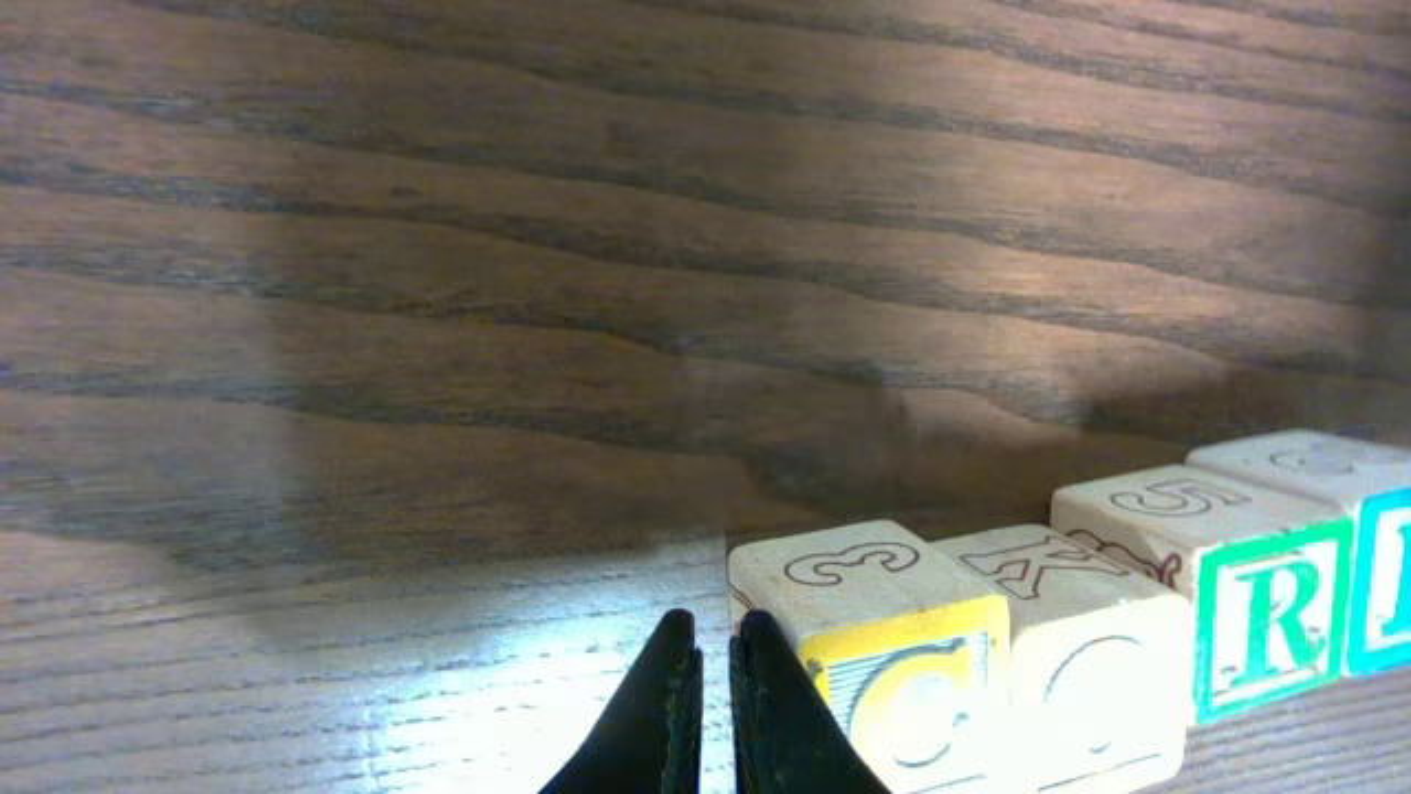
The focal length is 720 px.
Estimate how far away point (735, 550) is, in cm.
11.1
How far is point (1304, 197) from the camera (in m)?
0.132
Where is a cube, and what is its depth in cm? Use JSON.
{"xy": [1242, 543], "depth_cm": 10.1}
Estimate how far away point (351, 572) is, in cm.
10.0
